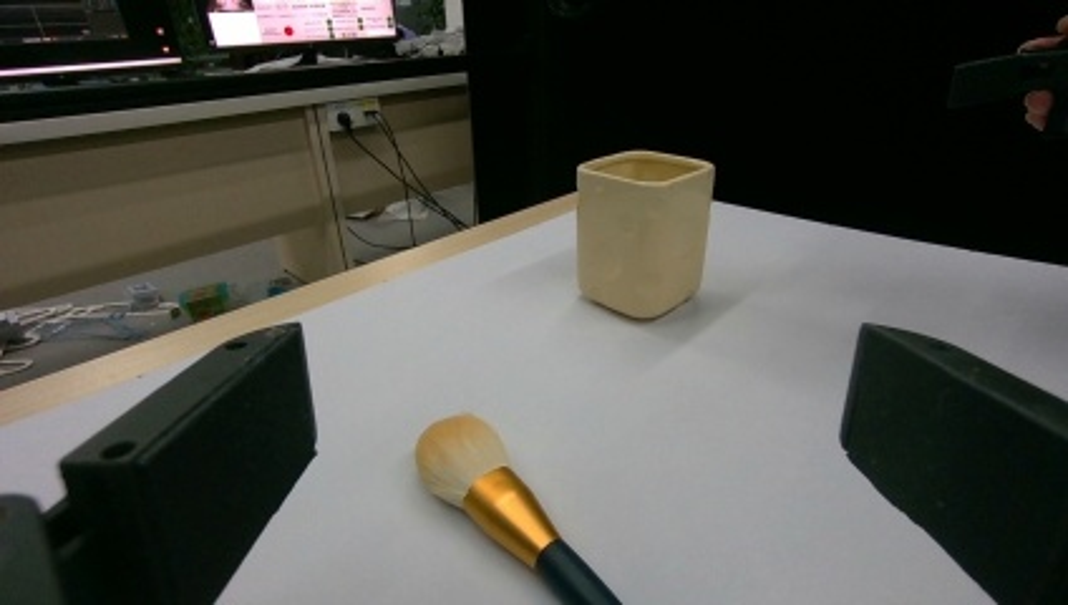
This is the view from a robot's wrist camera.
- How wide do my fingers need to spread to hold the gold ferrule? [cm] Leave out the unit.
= 2.6
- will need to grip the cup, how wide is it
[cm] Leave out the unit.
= 9.7
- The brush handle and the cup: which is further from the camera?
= cup
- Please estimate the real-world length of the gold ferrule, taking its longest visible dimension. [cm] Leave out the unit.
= 4.2
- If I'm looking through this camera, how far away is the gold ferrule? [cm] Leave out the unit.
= 24.3
